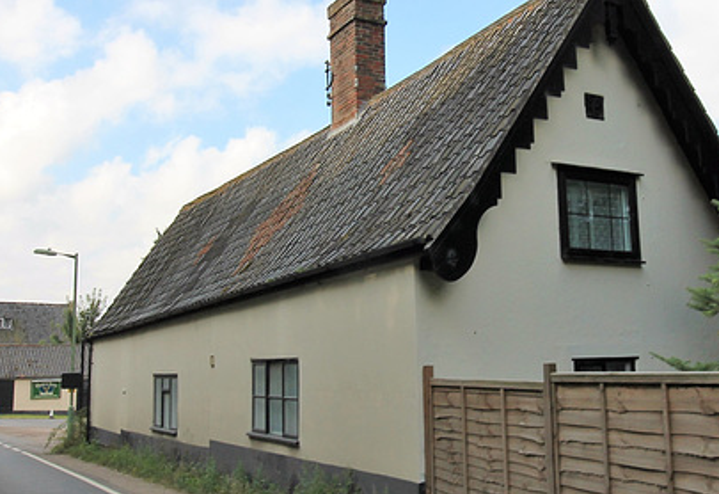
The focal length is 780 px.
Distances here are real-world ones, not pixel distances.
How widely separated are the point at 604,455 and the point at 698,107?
21.0ft

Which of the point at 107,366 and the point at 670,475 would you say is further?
the point at 107,366

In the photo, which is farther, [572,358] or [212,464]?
[212,464]

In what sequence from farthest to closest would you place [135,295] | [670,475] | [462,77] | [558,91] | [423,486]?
1. [135,295]
2. [462,77]
3. [558,91]
4. [423,486]
5. [670,475]

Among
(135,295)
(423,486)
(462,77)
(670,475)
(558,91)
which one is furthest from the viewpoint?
(135,295)

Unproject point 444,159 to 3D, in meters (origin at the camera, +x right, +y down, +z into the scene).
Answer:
(1.09, -1.13, 10.10)

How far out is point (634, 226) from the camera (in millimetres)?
10672

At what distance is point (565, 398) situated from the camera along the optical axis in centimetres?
679

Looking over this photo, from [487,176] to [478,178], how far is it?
0.27m

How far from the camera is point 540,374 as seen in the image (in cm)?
947

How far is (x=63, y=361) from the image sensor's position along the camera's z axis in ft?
178

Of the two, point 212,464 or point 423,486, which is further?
point 212,464

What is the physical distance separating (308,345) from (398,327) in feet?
7.43

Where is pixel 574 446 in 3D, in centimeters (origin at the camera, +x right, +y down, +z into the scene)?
(180, 168, 668)

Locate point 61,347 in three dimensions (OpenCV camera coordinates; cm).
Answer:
(-2180, 733, 5616)

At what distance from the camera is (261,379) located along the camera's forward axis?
12340 millimetres

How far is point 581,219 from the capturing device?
10.2m

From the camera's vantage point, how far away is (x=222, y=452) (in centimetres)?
1315

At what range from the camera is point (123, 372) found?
757 inches

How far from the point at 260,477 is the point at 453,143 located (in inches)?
221

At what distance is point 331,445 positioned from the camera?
10.1 meters

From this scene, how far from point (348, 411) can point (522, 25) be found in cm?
608

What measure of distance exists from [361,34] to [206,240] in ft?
19.6
